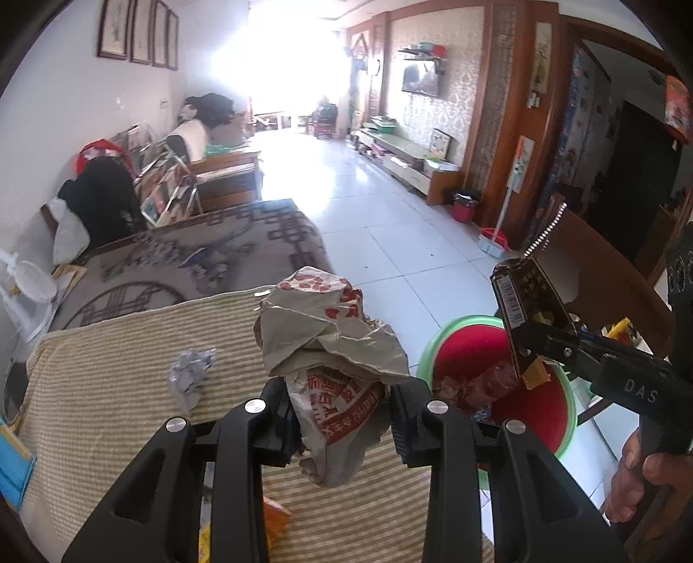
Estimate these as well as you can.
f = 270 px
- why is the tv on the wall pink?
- it isn't pink, the tv is dark
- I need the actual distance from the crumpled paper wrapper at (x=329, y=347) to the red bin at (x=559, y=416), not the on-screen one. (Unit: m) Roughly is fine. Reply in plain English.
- Estimated: 0.39 meters.
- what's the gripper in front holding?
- a crumpled paper wrapper with red print
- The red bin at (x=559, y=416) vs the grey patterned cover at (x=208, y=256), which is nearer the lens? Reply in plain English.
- It looks like the red bin is nearer.
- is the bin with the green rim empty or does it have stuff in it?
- it has some trash in it.
